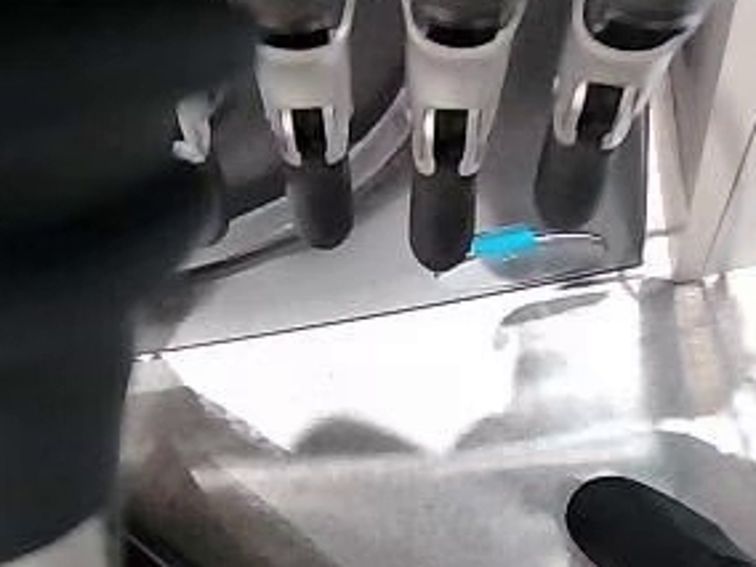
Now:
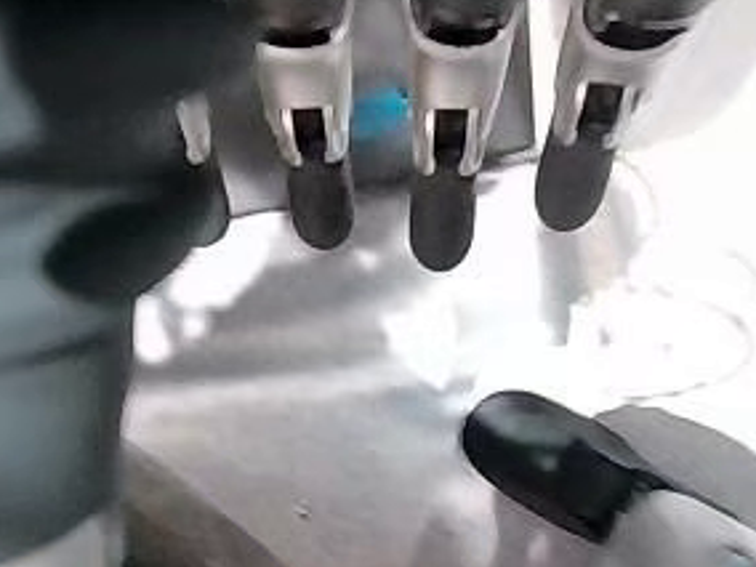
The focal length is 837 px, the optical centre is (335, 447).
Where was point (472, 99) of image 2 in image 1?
on the gripper
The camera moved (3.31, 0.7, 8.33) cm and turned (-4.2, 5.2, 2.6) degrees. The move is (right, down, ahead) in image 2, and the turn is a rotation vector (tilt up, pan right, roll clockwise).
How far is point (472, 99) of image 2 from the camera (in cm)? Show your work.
Match in image 1: it moves with the camera, so can't triangulate
Depth ≈ 15.7 cm
